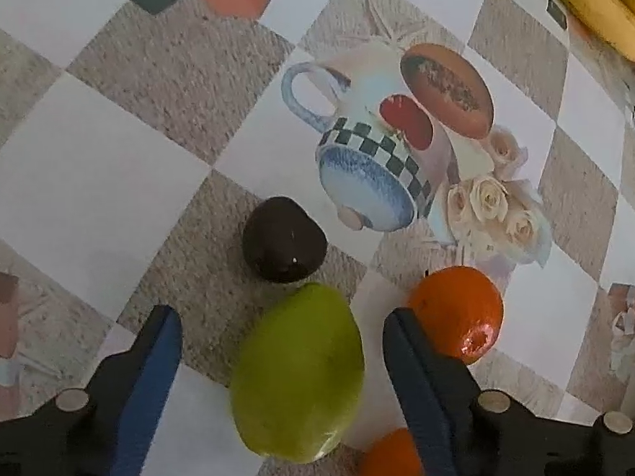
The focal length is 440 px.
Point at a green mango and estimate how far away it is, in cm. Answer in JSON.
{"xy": [298, 379], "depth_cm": 11.2}
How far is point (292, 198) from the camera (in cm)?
14.5
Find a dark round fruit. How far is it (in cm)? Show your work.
Location: (283, 240)
Edge pixels: (251, 212), (310, 275)
Apparent size = √((310 − 251)² + (275 − 212)²) = 86 px
True size ≈ 2.7 cm
Distance = focal length × true size ÷ apparent size = 440 × 2.7 ÷ 86 = 13.8 cm
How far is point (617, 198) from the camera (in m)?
0.213
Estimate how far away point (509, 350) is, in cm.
17.1
